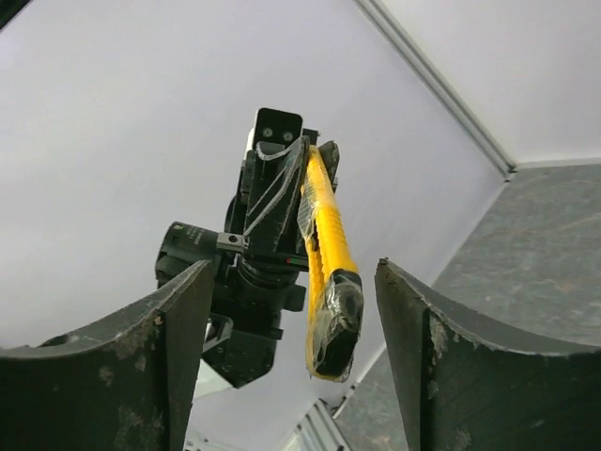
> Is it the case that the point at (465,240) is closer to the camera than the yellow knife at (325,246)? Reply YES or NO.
NO
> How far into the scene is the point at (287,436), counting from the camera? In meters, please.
about 0.839 m
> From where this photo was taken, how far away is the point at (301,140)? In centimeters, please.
about 18.0 cm
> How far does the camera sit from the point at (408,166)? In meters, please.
about 0.849 m
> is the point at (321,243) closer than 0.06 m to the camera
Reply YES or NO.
NO
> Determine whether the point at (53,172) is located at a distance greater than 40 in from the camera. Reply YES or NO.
NO
